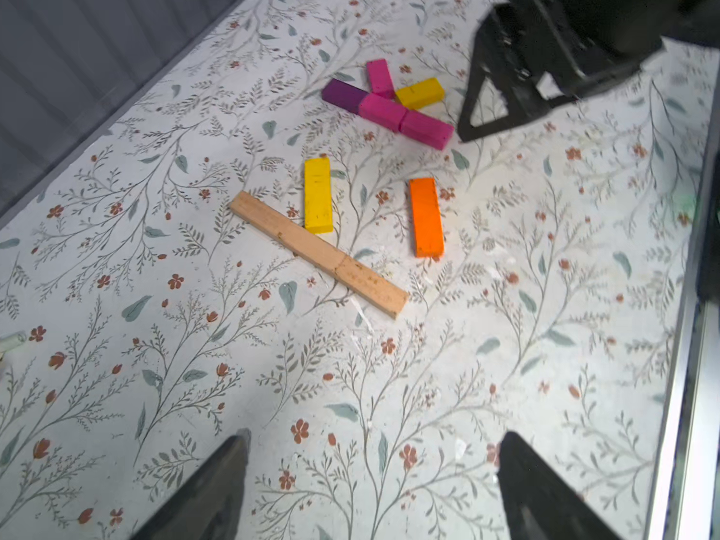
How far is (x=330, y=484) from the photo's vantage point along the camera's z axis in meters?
0.268

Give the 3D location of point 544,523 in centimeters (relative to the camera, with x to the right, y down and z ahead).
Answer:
(4.1, 5.2, 7.0)

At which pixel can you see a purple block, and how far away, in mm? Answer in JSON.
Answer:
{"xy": [342, 95], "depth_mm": 421}

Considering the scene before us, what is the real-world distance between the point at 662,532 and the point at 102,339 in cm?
51.0

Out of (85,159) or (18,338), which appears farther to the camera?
(85,159)

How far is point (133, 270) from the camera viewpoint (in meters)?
0.362

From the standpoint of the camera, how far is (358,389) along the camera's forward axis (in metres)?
0.295

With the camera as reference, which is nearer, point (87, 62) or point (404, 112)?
point (404, 112)

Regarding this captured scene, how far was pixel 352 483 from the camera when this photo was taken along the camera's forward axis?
0.876 ft

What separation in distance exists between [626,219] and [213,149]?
1.617 feet

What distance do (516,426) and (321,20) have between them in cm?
58.2

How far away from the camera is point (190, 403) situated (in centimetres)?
30.2

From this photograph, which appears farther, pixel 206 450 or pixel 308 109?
pixel 308 109

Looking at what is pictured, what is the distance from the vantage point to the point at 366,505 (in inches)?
10.25

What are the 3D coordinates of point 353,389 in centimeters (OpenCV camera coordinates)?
(-0.5, 10.1, 29.5)

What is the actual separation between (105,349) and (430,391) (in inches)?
12.50

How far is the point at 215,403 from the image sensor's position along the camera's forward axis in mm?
300

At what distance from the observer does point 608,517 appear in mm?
245
